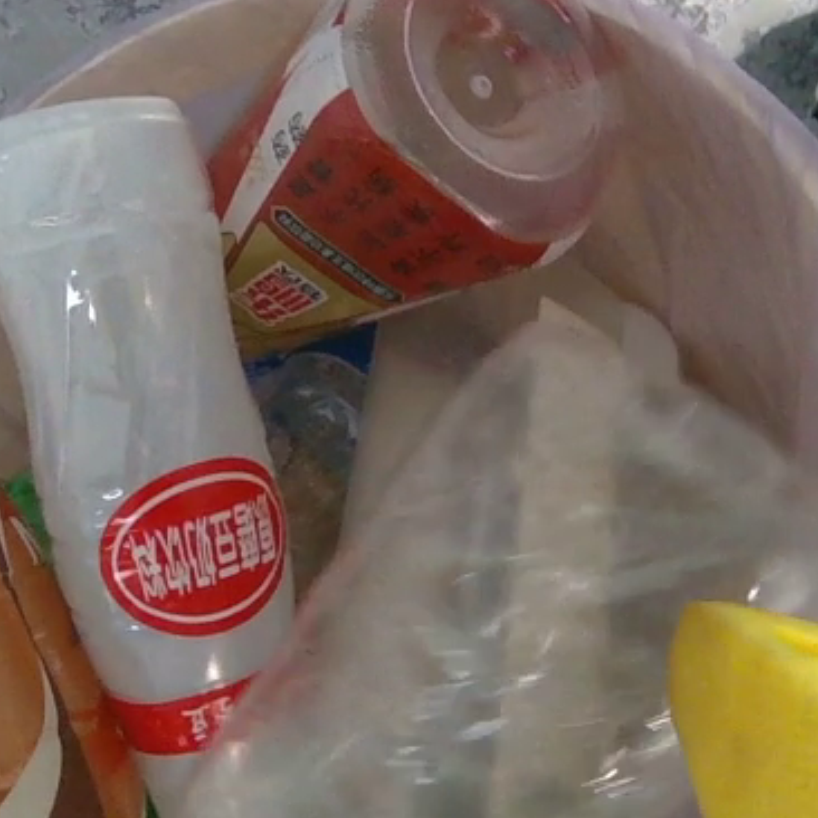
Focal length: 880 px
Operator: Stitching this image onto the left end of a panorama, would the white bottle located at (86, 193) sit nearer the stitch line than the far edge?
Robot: no
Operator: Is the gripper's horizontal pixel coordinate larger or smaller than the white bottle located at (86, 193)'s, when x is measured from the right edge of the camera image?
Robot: smaller
